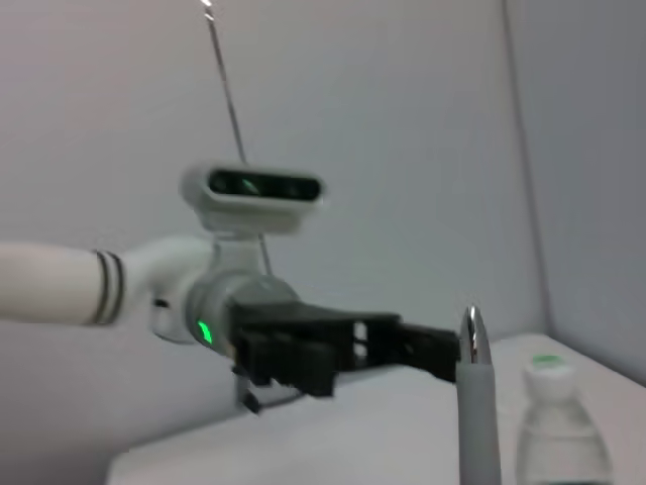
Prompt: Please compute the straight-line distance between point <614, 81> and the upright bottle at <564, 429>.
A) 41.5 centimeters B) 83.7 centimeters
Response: A

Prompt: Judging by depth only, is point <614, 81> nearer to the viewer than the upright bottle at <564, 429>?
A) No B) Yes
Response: A

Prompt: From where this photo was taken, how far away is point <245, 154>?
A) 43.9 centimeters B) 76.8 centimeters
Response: B

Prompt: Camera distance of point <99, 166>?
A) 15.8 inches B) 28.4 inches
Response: B

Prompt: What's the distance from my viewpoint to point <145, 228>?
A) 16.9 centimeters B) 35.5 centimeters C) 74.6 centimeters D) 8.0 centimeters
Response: C

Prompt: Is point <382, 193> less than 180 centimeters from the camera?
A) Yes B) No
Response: A

